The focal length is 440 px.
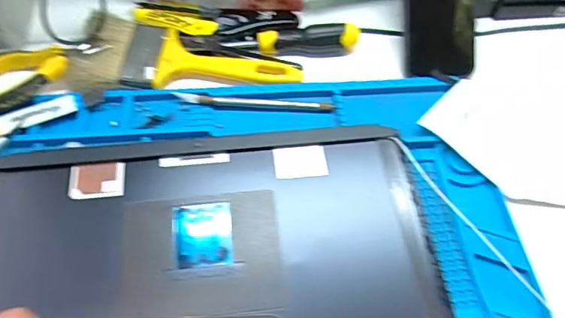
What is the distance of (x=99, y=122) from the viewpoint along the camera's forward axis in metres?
0.408

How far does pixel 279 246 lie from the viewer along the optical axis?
0.350 metres

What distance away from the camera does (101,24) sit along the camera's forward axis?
1.447ft

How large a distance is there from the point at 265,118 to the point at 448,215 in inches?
7.33

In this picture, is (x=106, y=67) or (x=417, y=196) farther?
(x=106, y=67)

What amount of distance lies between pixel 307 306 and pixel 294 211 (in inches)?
2.99

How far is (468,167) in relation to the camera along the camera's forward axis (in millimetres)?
401

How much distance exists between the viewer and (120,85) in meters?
0.423

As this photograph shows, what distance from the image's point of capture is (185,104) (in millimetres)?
424

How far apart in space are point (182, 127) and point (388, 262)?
21.9 centimetres

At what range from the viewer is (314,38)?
1.520 ft

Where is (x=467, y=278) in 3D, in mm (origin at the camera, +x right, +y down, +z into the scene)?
(146, 94, 347)

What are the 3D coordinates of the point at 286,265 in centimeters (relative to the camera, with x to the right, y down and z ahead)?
(0.3, 8.3, 34.2)

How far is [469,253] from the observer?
354 mm

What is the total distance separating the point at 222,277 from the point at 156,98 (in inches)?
7.41

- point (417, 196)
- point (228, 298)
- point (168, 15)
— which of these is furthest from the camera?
point (168, 15)

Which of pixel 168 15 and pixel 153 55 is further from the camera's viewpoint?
pixel 168 15

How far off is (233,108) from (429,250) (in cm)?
21.9

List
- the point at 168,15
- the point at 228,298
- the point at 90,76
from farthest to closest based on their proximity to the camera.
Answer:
the point at 168,15 > the point at 90,76 > the point at 228,298

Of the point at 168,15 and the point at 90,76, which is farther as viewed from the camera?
the point at 168,15

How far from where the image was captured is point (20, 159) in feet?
1.243

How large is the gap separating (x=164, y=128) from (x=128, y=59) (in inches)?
3.28

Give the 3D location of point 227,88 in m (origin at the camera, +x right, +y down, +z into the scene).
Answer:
(-0.054, -0.069, 0.433)
